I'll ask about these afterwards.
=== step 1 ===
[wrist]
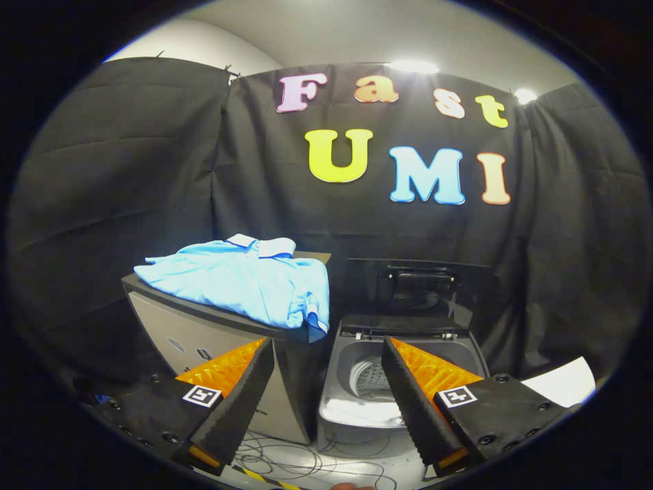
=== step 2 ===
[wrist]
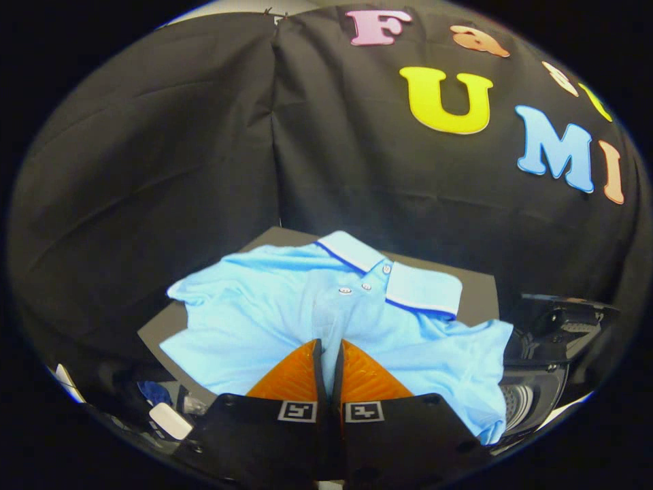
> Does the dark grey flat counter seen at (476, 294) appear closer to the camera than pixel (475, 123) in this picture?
yes
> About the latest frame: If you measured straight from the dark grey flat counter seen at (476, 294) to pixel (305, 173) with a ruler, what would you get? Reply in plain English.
28.7in
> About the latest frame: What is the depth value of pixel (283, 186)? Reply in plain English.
Maybe 32.8in.
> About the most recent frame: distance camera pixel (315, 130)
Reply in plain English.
27.7in from the camera.
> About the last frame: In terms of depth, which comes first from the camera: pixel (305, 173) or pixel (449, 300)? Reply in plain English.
It looks like pixel (449, 300) is nearer.
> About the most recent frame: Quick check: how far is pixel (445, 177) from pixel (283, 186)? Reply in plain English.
Best guess: 23.6in.
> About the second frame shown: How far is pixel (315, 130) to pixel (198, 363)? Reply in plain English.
It comes to 32.1in.
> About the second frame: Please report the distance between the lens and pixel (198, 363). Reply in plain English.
I'd estimate 6.0in.
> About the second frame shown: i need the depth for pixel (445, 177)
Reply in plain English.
The depth is 26.1in.
